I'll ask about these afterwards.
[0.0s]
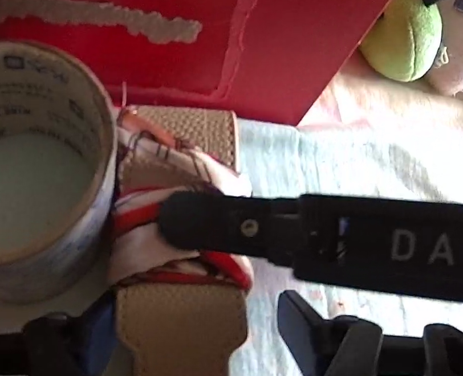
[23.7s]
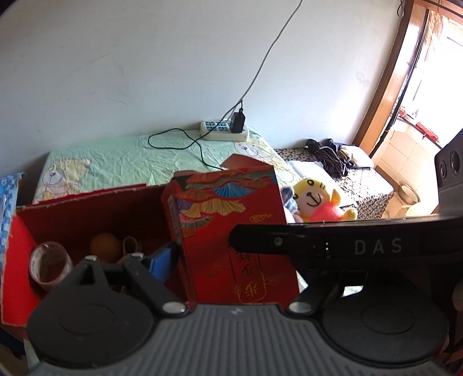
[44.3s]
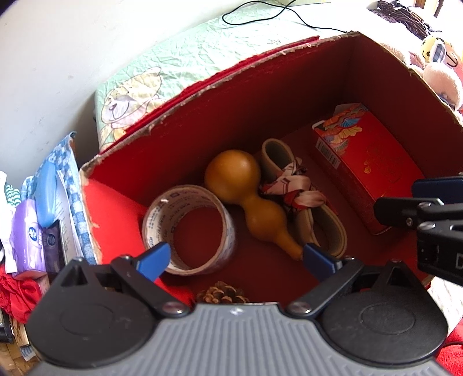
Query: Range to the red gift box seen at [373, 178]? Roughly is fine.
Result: 184 mm.
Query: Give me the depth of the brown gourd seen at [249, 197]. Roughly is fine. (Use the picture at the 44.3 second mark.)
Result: 213 mm.
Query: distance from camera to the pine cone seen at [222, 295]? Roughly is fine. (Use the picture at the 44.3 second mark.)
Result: 184 mm.
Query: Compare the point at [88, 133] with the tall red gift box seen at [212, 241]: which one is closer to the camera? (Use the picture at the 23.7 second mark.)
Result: The tall red gift box seen at [212, 241].
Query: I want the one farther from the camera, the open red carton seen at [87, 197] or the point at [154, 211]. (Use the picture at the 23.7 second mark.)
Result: The point at [154, 211].
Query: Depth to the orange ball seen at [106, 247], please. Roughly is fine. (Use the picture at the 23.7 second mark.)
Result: 297 mm.
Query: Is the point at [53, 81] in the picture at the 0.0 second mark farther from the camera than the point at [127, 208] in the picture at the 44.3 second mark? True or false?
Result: False.
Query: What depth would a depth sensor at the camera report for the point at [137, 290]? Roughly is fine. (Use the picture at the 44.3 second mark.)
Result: 67 mm.
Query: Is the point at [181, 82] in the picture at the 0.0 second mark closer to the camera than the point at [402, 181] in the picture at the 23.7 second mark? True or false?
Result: True.
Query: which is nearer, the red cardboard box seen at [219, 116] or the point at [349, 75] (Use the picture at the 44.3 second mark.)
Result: The red cardboard box seen at [219, 116].
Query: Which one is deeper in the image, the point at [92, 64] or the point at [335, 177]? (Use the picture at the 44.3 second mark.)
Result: The point at [92, 64].
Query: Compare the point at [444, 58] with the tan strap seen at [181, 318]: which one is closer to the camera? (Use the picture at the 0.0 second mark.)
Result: The tan strap seen at [181, 318].
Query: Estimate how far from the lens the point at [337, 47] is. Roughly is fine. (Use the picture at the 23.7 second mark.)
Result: 787 mm.
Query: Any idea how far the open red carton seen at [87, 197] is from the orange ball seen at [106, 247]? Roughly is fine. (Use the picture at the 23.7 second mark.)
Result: 90 mm.
